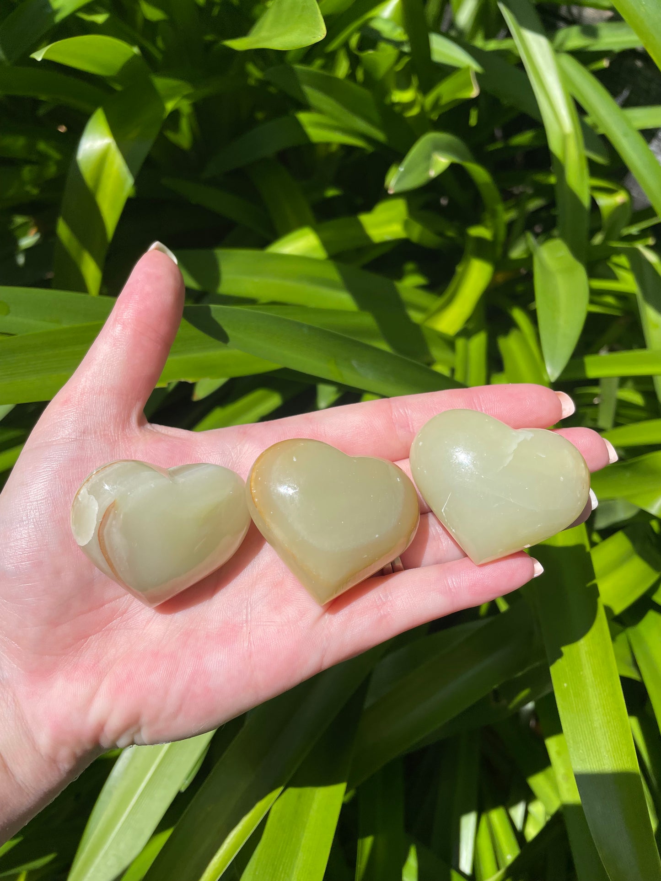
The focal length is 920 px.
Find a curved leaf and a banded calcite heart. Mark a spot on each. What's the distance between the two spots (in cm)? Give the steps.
Curved leaf: pixel (559, 302), depth ≈ 31.4 cm
Banded calcite heart: pixel (497, 482), depth ≈ 27.1 cm
Gap across the image ≈ 6.6 cm
Depth gap = 31.4 - 27.1 = 4.3 cm
Distance = √(gap across the image² + depth gap²) = √(6.6² + 4.3²) = 7.9 cm
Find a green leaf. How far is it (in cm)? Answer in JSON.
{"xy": [322, 353], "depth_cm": 30.1}
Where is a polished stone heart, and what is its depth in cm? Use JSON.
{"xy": [159, 524], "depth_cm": 26.2}
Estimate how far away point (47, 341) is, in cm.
28.8
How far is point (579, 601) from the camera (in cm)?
28.5
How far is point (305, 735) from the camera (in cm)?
29.2
